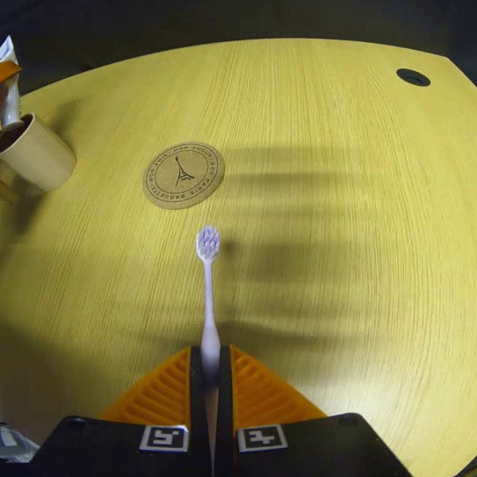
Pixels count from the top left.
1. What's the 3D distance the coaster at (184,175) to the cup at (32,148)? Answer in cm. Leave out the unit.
19.9
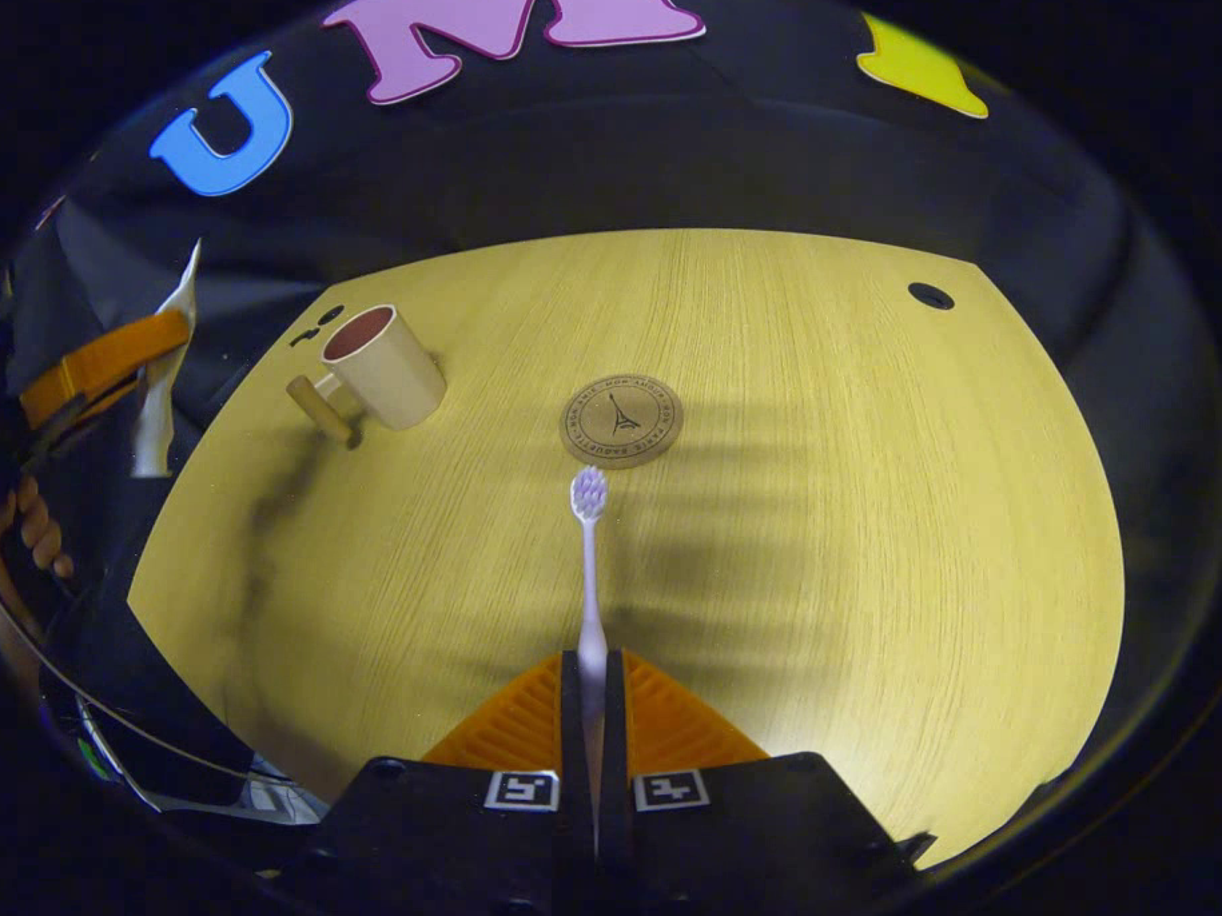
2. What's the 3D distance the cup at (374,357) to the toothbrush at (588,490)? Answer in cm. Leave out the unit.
24.2
